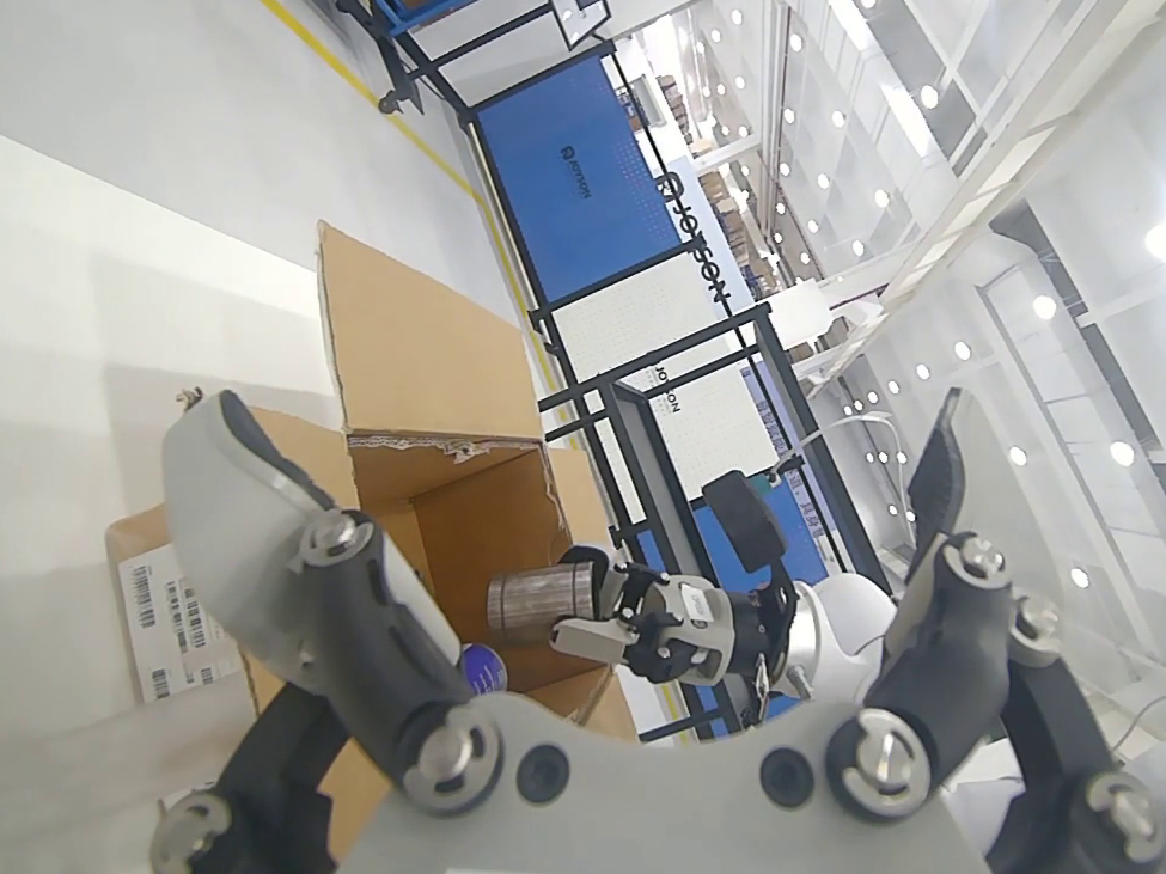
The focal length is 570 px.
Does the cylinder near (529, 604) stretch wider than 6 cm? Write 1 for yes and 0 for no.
0
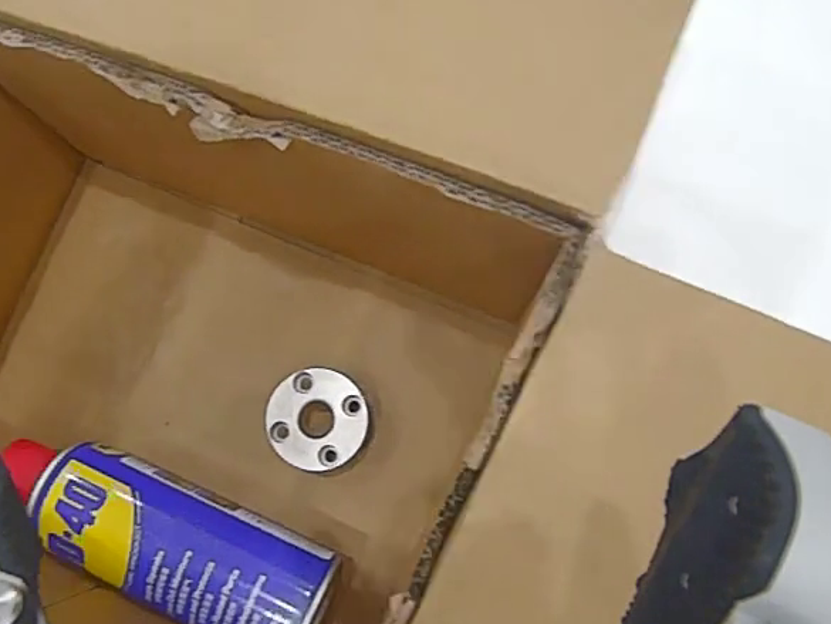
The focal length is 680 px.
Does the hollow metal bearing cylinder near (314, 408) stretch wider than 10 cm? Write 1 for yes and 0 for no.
0
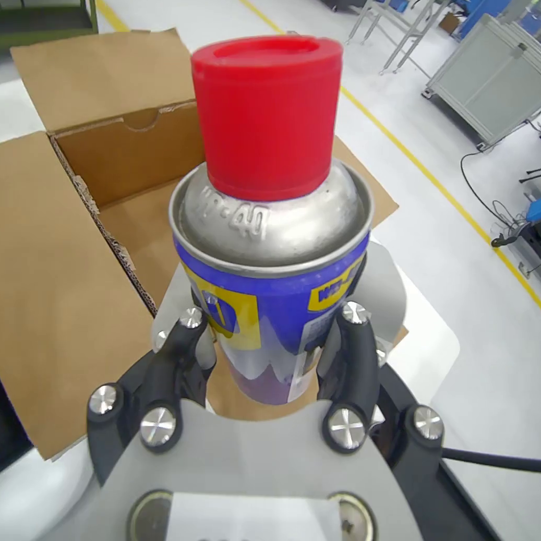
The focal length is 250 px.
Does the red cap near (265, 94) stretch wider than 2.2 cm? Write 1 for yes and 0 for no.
1
